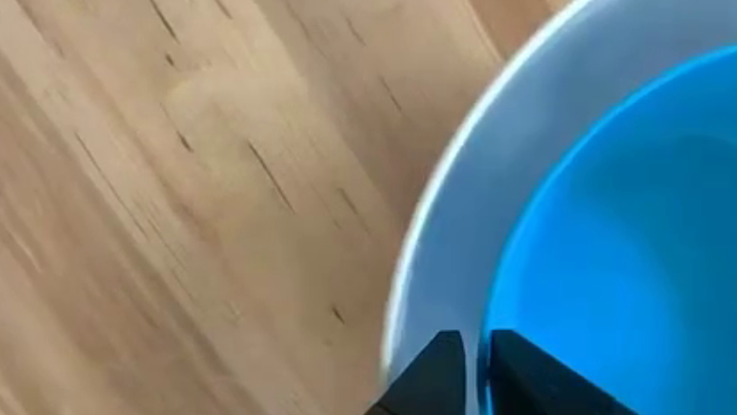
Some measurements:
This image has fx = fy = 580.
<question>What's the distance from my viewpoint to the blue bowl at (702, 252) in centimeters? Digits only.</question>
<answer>14.1</answer>
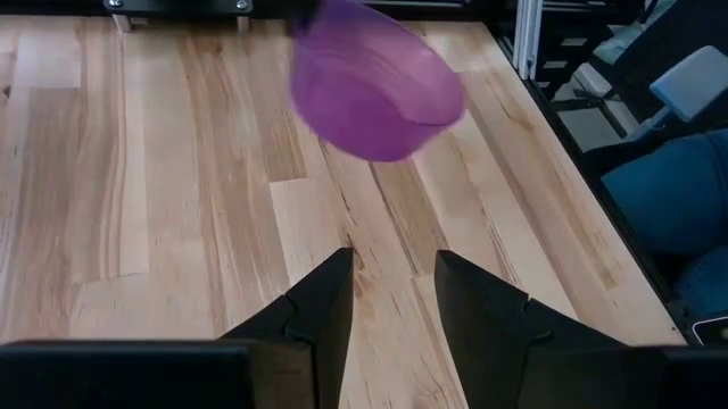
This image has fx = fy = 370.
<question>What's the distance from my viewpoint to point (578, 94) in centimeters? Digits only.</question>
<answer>211.2</answer>
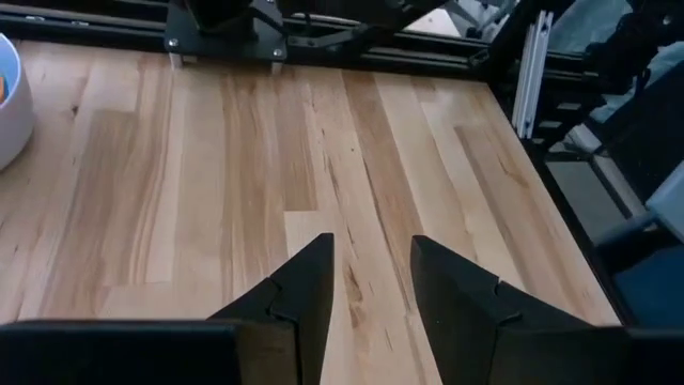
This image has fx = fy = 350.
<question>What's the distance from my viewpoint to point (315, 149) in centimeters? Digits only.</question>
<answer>36.2</answer>
